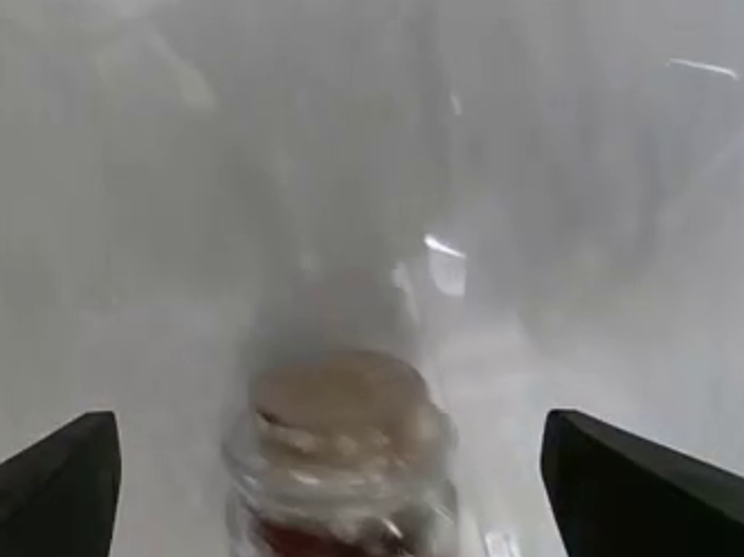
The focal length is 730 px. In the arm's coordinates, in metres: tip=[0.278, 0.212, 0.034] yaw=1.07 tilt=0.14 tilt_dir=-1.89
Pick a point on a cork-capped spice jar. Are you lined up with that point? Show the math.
Cork-capped spice jar: at (342, 492)
Spot straight below the gripper: (353, 322)
Gap right in the image ≈ 0.000 m
Gap up in the image ≈ -0.019 m
Image right, in the arm's axes = (cos(yaw), sin(yaw)) = (cos(1.07), sin(1.07)) = (0.480, 0.877)
Image up, in the arm's axes = (-sin(yaw), cos(yaw)) = (-0.877, 0.480)
Move = gap right × image right + gap up × image up = 0.000 × (0.480, 0.877) + (-0.019) × (-0.877, 0.480) = (0.017, -0.009) m
New position = tip + move = (0.278, 0.212) + (0.017, -0.009) = (0.295, 0.203) m
Distance to move = √(0.017² + (-0.009)²) = 0.019 m
Lined up (within 0.02 m)? 0.019 < 0.02, so yes
